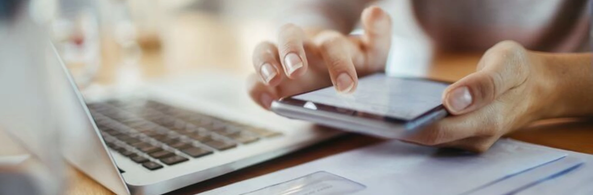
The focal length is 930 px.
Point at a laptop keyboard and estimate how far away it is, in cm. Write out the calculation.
Location: (168, 131)
Endpoints: (96, 124), (280, 135)
Size in pixels = √((280 − 96)² + (135 − 124)²) = 184 px
Physical size ≈ 12.2 cm
Depth = focal length × physical size ÷ size in pixels = 930 × 12.2 ÷ 184 = 61.7 cm
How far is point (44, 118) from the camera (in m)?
0.45
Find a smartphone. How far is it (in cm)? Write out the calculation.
Location: (370, 105)
Endpoints: (273, 110), (440, 103)
Size in pixels = √((440 − 273)² + (110 − 103)²) = 167 px
Physical size ≈ 9.4 cm
Depth = focal length × physical size ÷ size in pixels = 930 × 9.4 ÷ 167 = 52.3 cm
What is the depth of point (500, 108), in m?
0.56
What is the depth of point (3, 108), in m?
0.45
